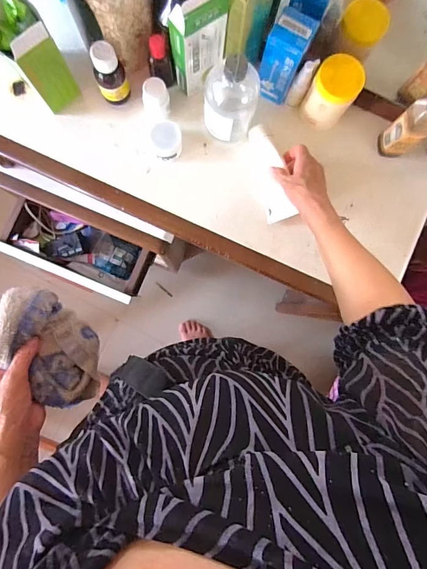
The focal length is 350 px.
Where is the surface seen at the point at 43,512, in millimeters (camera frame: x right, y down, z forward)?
(-113, 151, 235)

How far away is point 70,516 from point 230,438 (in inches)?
4.32

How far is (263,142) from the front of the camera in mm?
559

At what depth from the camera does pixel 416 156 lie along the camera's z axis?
0.608m

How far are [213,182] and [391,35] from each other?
455 mm

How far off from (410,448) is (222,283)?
113.6 cm

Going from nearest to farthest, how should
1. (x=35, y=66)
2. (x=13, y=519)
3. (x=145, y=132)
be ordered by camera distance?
(x=13, y=519) < (x=35, y=66) < (x=145, y=132)

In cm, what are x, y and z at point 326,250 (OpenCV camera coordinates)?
(15.0, -4.5, 46.1)

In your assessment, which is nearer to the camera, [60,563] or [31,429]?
[60,563]

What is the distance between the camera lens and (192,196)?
0.594 metres

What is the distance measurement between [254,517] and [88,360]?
356mm

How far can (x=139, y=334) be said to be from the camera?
132.0 centimetres

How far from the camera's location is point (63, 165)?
0.596 metres

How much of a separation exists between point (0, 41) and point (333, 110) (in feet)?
1.564

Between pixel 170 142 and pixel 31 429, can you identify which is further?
pixel 170 142

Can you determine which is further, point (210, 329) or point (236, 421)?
point (210, 329)

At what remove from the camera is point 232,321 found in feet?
4.431

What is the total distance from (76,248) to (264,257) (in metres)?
0.423

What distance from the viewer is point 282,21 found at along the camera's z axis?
469mm

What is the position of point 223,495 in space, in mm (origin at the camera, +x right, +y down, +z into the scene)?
(6, 118, 198)

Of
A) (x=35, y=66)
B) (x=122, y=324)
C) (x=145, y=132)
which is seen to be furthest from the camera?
(x=122, y=324)

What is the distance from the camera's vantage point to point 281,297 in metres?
1.312

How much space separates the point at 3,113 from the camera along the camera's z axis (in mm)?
579
